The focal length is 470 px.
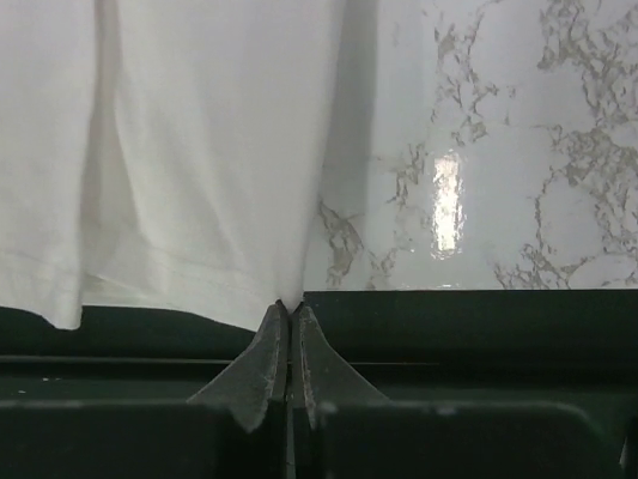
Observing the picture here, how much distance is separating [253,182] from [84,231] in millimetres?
76

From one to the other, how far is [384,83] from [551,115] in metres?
0.060

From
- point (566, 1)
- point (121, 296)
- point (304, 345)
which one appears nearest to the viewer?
point (304, 345)

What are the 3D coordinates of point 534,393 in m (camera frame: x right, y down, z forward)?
(0.085, 0.061, 0.186)

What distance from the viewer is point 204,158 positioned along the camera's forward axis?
18.2 cm

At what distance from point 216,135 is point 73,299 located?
9.4 centimetres

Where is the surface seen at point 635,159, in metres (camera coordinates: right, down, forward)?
(0.112, -0.028, 0.171)

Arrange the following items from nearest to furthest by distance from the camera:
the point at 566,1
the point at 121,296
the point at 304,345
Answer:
the point at 304,345 < the point at 566,1 < the point at 121,296

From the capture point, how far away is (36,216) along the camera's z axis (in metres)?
0.192

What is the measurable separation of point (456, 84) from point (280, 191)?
2.96 inches

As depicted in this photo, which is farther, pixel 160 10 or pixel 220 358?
pixel 220 358

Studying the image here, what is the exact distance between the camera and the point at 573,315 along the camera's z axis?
18.2 centimetres

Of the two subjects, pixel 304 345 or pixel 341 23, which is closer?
pixel 304 345

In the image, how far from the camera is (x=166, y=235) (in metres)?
0.190

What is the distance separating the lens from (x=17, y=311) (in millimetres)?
208

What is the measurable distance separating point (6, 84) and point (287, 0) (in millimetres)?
119

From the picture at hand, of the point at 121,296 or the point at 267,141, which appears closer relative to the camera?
the point at 267,141

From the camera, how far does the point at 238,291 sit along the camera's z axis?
19.0 centimetres

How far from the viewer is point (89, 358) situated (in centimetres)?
20.9

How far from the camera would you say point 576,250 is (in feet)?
0.585

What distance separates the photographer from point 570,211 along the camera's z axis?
0.578 ft

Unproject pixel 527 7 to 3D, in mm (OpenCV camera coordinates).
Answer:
(72, -80, 167)

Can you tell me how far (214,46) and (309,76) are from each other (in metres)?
0.038
